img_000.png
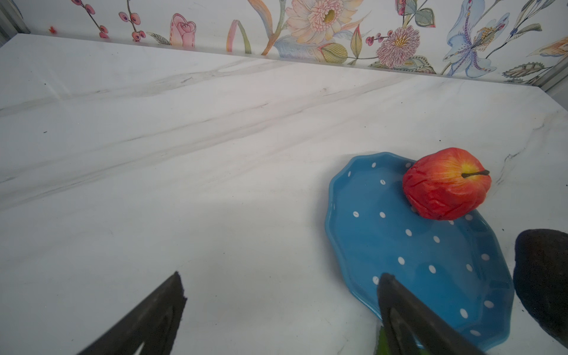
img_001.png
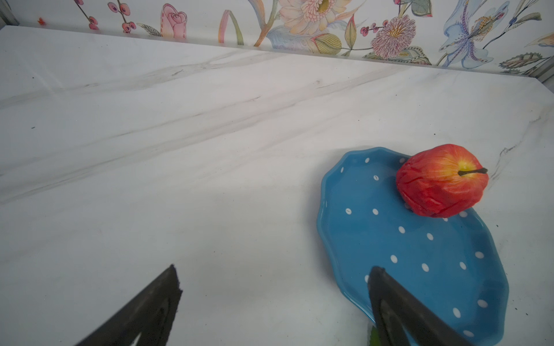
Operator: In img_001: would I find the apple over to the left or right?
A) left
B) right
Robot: B
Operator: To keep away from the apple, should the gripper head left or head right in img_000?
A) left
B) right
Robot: A
